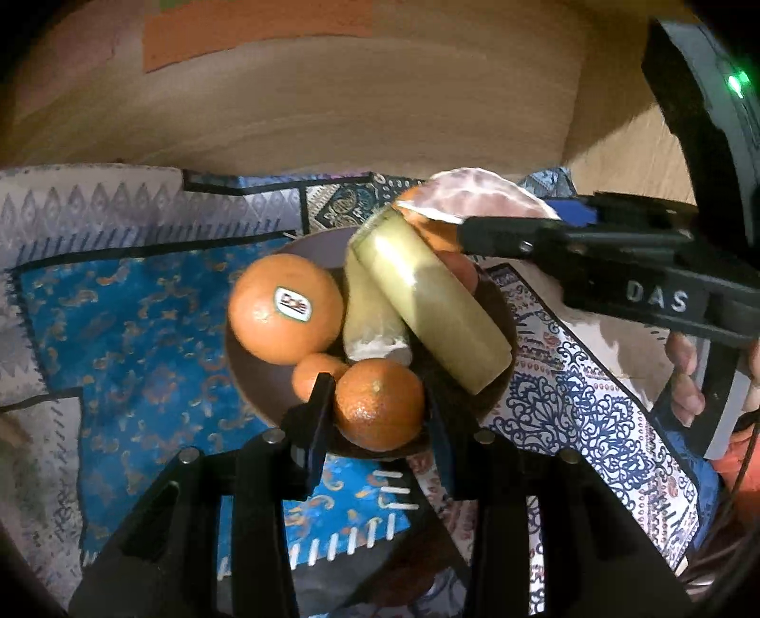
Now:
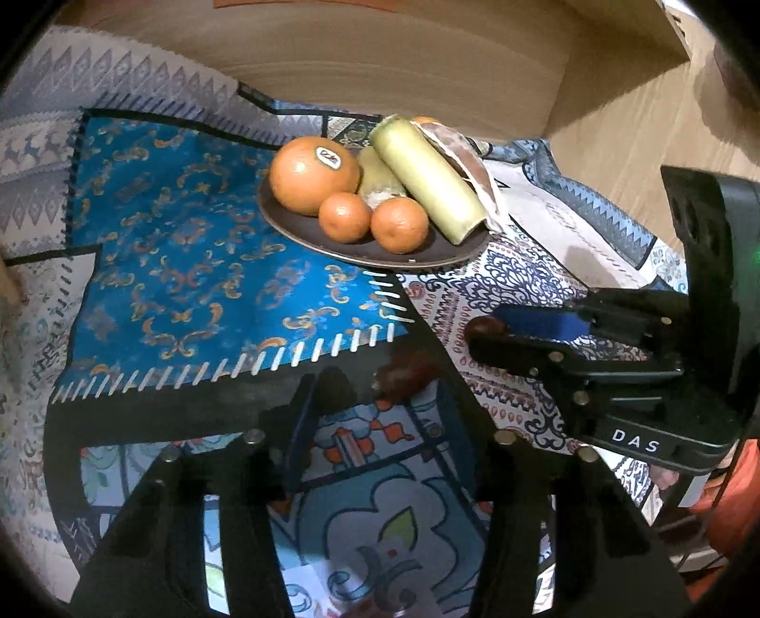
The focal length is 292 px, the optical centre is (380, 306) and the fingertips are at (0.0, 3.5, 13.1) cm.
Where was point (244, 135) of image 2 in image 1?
[204, 237]
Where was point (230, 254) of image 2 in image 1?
[208, 417]
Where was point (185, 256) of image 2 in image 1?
[163, 418]
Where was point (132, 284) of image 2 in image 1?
[119, 451]
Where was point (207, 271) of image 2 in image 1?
[188, 440]
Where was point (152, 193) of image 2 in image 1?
[117, 329]
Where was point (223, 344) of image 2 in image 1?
[221, 539]
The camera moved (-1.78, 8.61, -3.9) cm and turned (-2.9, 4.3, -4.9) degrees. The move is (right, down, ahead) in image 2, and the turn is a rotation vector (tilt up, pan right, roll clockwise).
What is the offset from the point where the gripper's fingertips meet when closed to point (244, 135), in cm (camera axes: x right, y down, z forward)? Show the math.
Match in image 1: (204, 237)
Lens distortion: too large to triangulate
Depth by eye ~ 22.2 cm
Right of the camera ~ -13.0 cm
Down from the camera ~ -16.3 cm
From the fingertips = (right, down, depth) - fingertips = (-13.0, -16.3, 22.2) - (0.0, 3.5, 13.1) = (-13.0, -19.8, 9.1) cm
Between the fingers? no
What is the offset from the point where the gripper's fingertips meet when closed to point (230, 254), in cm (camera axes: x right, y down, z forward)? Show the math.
Match in image 1: (208, 417)
Lens distortion: too large to triangulate
Depth by eye ~ 17.7 cm
Right of the camera ~ -10.1 cm
Down from the camera ~ -3.5 cm
From the fingertips = (right, down, depth) - fingertips = (-10.1, -3.5, 17.7) - (0.0, 3.5, 13.1) = (-10.1, -7.0, 4.6) cm
Between the fingers? no
